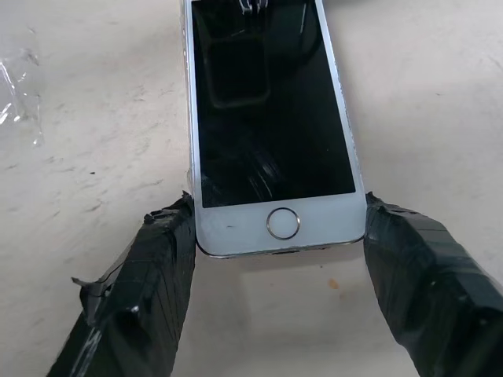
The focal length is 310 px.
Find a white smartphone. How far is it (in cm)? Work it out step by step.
Position in the image: (278, 184)
Opposite edges: (191, 130), (347, 117)
Span in the image = sqrt((347 - 191)^2 + (130 - 117)^2) = 157 px
Physical span: about 5.5 cm
Distance = focal length * physical span / span in the image = 310 * 5.5 / 157 = 10.9 cm
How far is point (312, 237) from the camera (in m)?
0.096
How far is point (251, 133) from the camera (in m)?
0.107
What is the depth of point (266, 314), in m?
0.106
